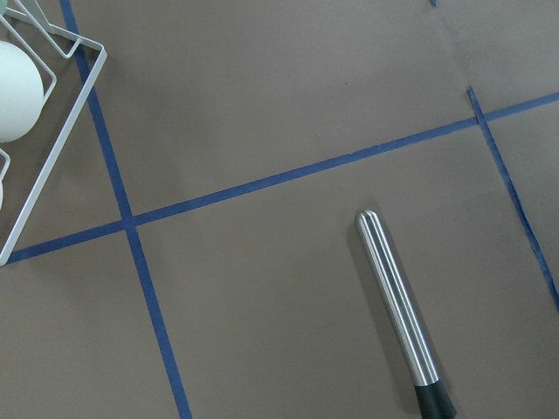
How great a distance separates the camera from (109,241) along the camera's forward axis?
37.8cm

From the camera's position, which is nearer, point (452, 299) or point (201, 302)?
point (201, 302)

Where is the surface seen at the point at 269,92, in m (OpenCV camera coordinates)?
(-0.011, -0.128, 0.433)

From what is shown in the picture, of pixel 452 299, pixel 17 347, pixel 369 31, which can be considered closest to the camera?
pixel 17 347

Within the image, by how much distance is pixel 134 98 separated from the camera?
0.407 m

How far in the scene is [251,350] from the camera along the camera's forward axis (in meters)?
0.381

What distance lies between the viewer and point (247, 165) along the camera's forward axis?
1.357 feet

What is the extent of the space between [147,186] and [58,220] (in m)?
0.085

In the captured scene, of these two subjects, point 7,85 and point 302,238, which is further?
point 302,238

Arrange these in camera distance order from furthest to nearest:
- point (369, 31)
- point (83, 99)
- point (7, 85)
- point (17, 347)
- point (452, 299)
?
point (369, 31), point (452, 299), point (83, 99), point (17, 347), point (7, 85)

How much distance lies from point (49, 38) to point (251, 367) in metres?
0.352

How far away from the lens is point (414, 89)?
0.463m

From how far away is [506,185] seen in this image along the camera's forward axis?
460mm

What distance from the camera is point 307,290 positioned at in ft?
1.313

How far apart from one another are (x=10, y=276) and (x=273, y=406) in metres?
0.264

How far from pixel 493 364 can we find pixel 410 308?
114 millimetres

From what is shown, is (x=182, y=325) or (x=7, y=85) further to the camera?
(x=182, y=325)

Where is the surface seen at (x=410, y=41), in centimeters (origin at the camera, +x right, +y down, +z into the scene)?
(15.3, -19.9, 47.4)

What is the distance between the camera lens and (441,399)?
14.97 inches

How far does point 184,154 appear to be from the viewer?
40.5cm

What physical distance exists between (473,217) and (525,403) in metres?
0.198

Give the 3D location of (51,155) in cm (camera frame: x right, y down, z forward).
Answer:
(-21.0, -5.1, 37.2)

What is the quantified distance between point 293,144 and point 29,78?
238 mm
